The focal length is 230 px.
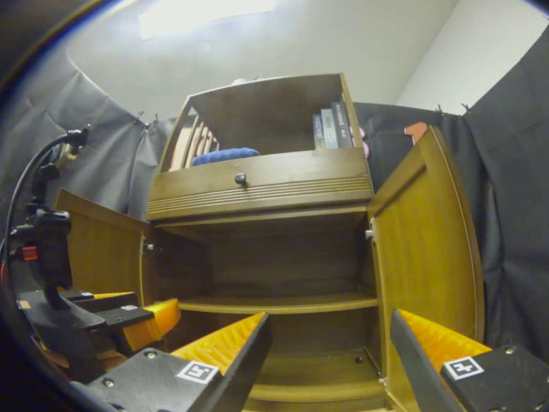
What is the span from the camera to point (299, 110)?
2.776 feet

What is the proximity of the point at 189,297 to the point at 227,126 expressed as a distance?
77.5 cm

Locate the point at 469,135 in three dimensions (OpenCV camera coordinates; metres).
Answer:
(1.056, -0.499, 0.866)

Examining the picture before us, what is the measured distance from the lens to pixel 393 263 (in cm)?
30.8

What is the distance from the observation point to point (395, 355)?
11.17 inches

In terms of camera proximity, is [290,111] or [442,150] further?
[290,111]

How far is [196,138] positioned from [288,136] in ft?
1.377

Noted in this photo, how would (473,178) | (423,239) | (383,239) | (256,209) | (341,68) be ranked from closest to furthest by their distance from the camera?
(423,239)
(383,239)
(256,209)
(473,178)
(341,68)

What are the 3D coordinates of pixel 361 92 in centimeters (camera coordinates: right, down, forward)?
(88.5, -148.3, 212.6)

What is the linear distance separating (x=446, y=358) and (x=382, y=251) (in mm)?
326

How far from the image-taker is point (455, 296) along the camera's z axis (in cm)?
14.0

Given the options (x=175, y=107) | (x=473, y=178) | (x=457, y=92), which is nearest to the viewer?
(x=473, y=178)

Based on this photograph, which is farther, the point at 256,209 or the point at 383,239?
the point at 256,209

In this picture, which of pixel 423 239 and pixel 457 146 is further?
pixel 457 146

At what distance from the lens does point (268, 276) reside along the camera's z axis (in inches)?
30.47

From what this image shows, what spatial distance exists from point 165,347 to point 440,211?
65.7 cm

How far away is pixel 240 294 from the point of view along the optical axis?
0.774 meters

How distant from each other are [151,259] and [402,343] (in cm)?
56.4

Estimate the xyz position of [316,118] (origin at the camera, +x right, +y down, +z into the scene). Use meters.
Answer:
(0.127, -0.341, 0.716)

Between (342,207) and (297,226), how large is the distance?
174 millimetres

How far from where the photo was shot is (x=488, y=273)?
0.581m

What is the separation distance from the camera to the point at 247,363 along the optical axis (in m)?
0.091

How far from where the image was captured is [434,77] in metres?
1.304
